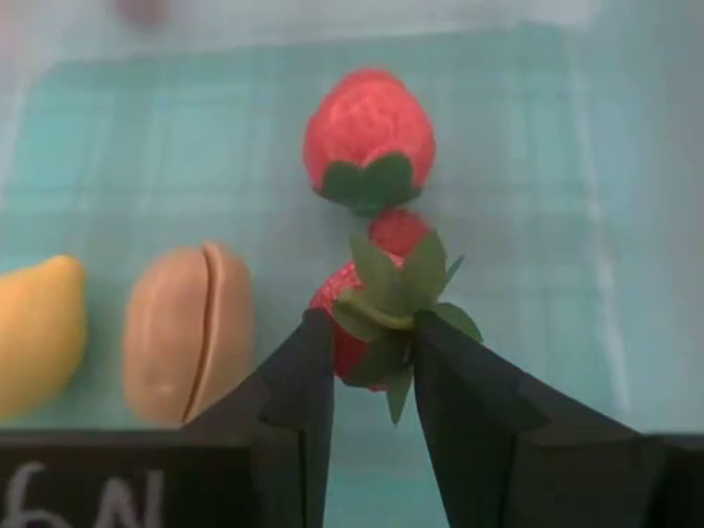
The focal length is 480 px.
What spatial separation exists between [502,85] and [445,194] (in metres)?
0.05

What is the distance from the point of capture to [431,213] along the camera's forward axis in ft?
0.59

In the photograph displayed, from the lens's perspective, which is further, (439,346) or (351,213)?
(351,213)

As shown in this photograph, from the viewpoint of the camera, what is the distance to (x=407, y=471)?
6.14 inches

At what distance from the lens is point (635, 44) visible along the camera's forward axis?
195 mm

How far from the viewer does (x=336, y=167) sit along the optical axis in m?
0.15

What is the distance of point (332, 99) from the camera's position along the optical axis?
0.15 metres

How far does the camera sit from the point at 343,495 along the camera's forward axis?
155 mm

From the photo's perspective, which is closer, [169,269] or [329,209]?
[169,269]

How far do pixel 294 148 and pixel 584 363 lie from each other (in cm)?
13.1

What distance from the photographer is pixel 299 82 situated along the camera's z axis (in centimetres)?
20.0

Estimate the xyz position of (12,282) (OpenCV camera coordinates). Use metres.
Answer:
(-0.108, 0.006, 0.143)

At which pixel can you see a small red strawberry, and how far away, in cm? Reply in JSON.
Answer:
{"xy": [367, 317], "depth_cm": 10.2}

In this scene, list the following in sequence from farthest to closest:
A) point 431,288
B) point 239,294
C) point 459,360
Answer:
point 239,294, point 431,288, point 459,360

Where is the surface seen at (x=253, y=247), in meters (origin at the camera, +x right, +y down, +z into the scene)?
(-0.038, -0.007, 0.181)

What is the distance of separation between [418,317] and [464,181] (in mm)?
96

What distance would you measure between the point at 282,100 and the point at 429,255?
0.383 feet

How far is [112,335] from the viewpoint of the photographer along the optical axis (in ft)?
0.57
